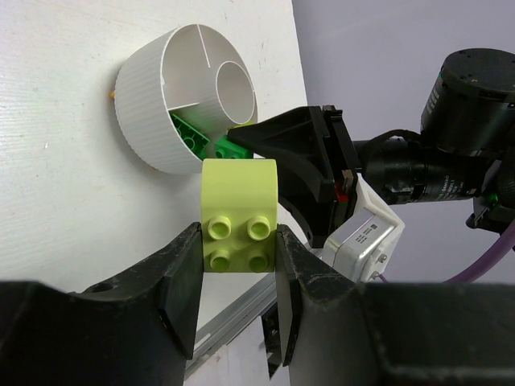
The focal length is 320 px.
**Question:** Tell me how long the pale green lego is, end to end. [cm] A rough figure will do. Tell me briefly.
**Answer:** About 5 centimetres, I think.

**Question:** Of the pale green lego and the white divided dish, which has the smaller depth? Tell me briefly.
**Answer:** Closer: the pale green lego

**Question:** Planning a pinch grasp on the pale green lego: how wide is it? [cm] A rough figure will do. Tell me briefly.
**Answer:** 3 centimetres or so.

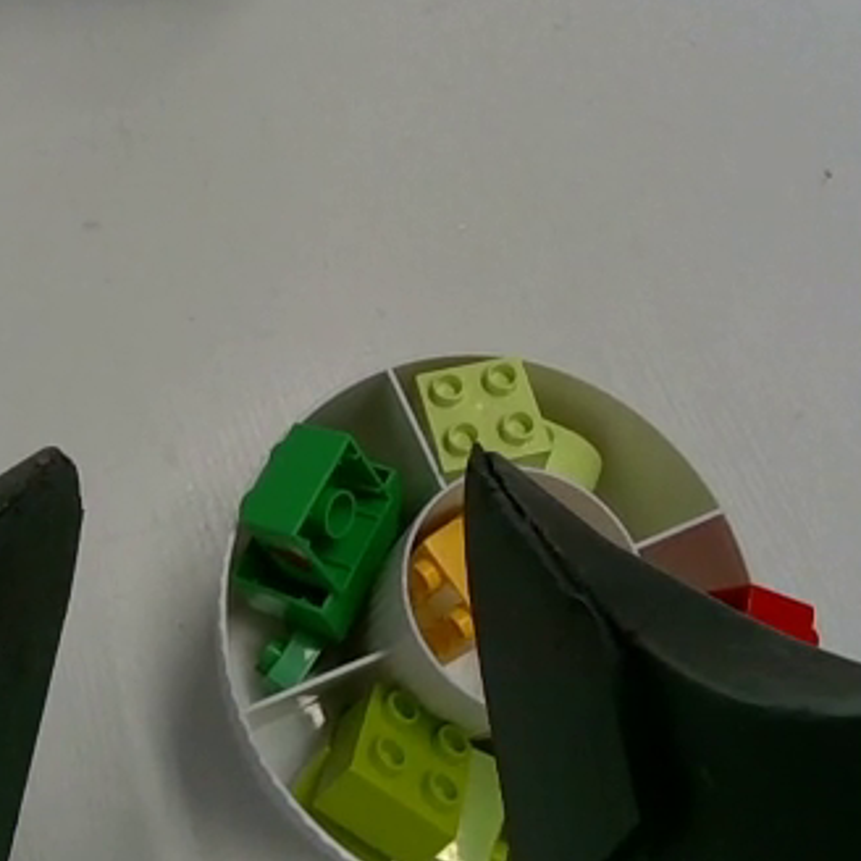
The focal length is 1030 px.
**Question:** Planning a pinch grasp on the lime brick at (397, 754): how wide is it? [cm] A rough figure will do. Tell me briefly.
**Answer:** 3 centimetres or so.

